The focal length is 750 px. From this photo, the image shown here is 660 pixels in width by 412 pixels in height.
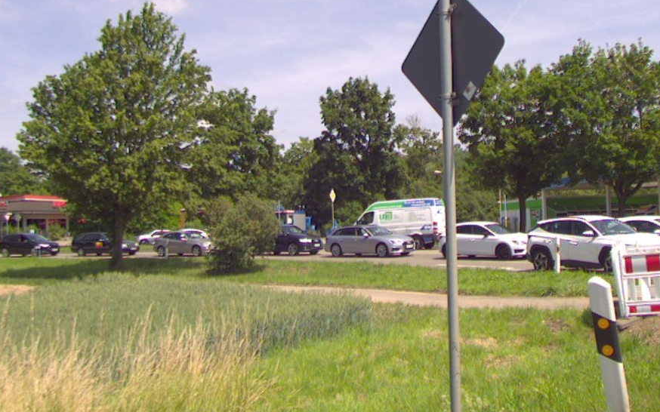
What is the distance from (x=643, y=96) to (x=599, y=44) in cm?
580

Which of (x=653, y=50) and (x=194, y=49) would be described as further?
(x=653, y=50)

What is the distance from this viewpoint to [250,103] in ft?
184

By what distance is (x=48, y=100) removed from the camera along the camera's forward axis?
103 feet

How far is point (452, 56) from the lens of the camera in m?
4.31

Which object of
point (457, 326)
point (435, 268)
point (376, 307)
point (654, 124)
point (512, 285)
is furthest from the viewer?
point (654, 124)

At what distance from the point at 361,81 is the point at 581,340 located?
43787mm

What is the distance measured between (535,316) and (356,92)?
134 feet

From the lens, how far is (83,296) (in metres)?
19.5

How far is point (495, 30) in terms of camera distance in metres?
4.09

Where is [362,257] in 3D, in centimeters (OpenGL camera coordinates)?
(142, -221, -3360)

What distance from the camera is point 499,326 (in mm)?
12498

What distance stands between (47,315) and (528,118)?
1582 inches

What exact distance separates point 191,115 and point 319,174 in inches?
888

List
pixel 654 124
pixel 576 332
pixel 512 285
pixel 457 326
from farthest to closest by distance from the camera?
pixel 654 124, pixel 512 285, pixel 457 326, pixel 576 332

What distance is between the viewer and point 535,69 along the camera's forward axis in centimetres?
4975

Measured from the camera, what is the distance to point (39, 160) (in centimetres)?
2902

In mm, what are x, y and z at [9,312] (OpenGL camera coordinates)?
(-6942, -2220, -16153)

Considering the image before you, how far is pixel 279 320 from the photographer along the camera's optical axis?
1265 cm

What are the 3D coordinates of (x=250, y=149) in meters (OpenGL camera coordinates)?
(-5.83, 3.94, -54.73)

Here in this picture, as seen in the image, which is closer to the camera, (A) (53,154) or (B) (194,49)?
(A) (53,154)

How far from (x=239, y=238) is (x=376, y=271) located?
5423 mm

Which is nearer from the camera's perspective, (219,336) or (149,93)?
(219,336)
